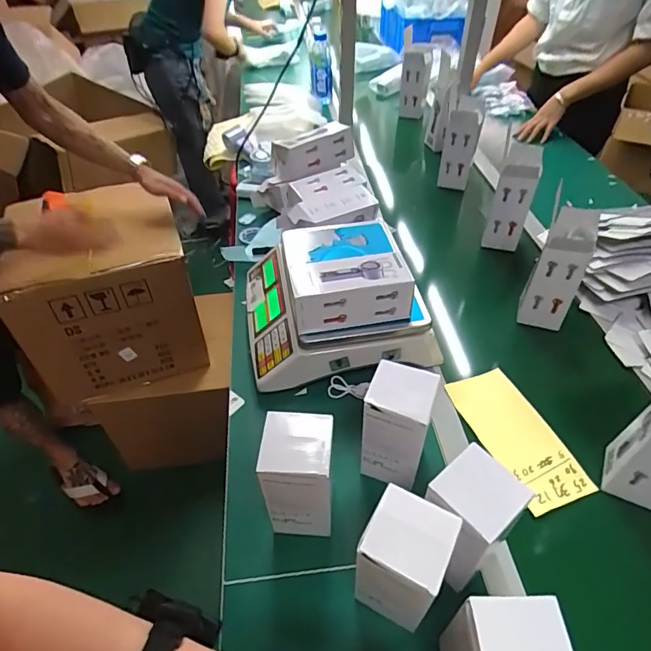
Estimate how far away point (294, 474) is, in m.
0.486
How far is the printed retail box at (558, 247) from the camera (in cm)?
77.1
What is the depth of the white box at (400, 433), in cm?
55.6
